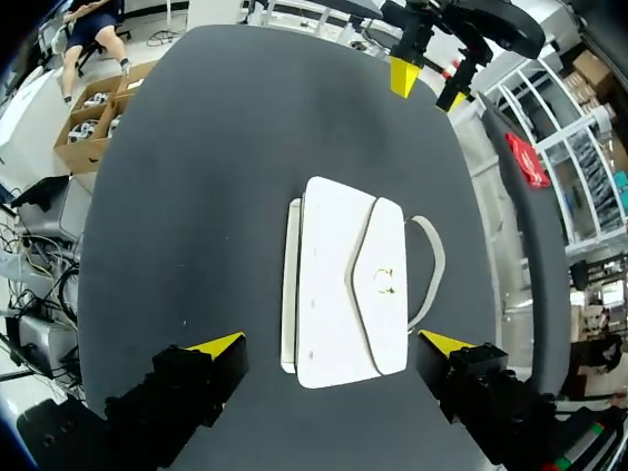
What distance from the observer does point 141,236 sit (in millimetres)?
213

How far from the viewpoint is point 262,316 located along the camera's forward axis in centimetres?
23.4

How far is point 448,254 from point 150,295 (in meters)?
0.431

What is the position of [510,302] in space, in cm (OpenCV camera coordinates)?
(184.3, 60.7, 158.1)

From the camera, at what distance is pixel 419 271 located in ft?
1.054

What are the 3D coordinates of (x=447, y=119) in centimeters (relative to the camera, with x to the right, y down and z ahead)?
(35.6, -32.5, 51.5)

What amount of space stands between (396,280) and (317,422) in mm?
193

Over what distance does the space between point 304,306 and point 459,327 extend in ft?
0.975

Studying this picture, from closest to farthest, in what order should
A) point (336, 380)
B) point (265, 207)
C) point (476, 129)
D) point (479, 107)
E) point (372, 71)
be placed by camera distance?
point (336, 380) < point (265, 207) < point (372, 71) < point (479, 107) < point (476, 129)

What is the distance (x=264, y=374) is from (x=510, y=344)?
2.246 metres

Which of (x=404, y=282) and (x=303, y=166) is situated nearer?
(x=404, y=282)

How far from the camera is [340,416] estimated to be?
0.222 meters

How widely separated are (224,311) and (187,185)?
0.495 ft

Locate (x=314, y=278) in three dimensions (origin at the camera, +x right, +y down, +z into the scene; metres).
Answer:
(0.000, 0.038, 0.204)

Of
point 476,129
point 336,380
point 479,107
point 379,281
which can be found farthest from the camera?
point 476,129

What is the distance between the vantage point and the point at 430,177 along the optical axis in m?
0.396

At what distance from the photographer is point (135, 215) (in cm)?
21.6

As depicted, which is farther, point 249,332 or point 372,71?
point 372,71

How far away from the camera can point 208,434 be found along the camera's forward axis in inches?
6.64

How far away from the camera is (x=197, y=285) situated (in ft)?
0.727

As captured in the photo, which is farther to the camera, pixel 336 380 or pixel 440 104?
pixel 440 104

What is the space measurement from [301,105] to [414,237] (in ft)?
0.912

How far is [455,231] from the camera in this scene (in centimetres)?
38.0
